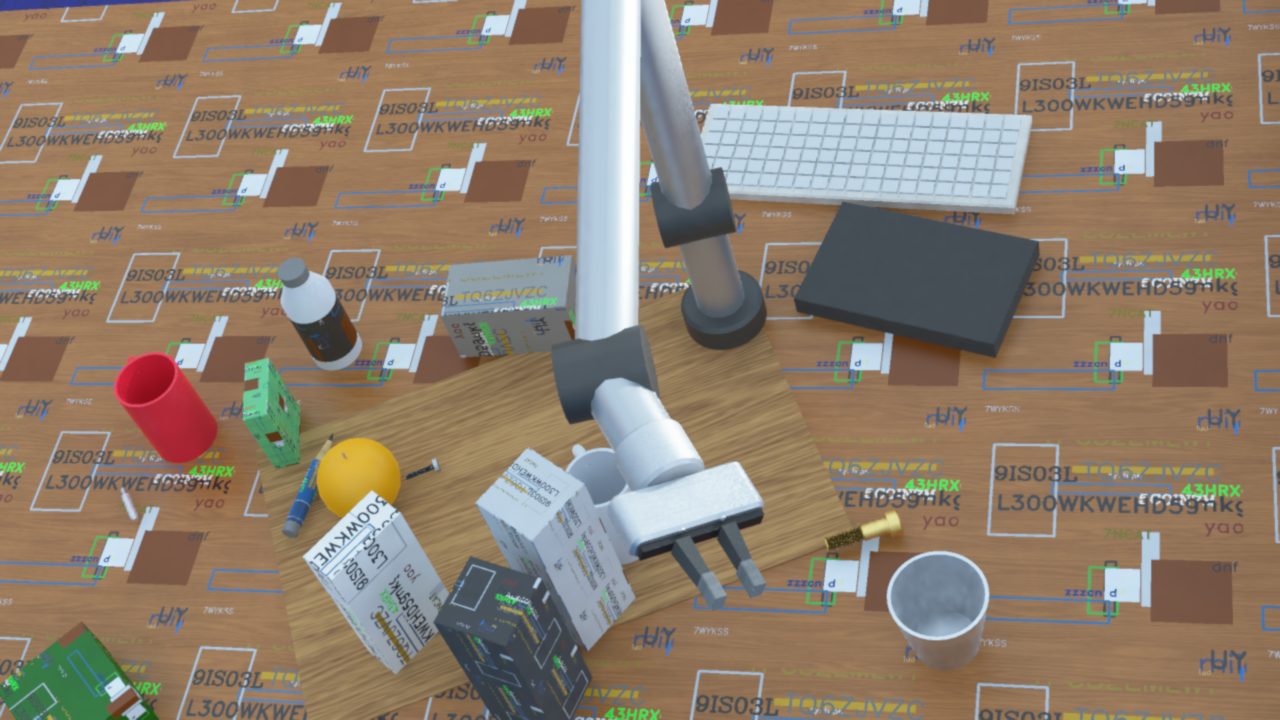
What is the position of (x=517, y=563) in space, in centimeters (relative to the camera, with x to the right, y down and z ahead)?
(-10.9, 18.2, 167.8)

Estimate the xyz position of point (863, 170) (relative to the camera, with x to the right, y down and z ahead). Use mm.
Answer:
(238, -202, 2001)

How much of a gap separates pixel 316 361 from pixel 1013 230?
74.9 centimetres

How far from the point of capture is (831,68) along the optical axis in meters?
2.126

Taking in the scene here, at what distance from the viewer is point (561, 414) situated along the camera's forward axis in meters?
1.913

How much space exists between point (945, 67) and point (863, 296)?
346 millimetres

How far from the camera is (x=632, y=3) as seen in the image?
1.530m

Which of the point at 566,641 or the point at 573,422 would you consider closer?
the point at 573,422

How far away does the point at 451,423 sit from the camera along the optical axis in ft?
6.355

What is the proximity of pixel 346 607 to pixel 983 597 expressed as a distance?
0.563 metres

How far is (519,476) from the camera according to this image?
1.628 metres

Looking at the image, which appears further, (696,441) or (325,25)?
(325,25)

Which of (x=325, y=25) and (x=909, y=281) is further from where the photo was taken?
(x=325, y=25)

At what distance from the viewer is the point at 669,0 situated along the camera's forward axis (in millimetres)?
2255

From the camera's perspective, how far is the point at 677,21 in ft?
7.314

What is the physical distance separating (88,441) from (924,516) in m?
0.911

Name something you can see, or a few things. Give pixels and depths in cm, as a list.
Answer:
- box (513, 644): 156.2 cm
- marker (305, 495): 190.3 cm

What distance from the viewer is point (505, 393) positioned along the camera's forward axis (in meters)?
1.945
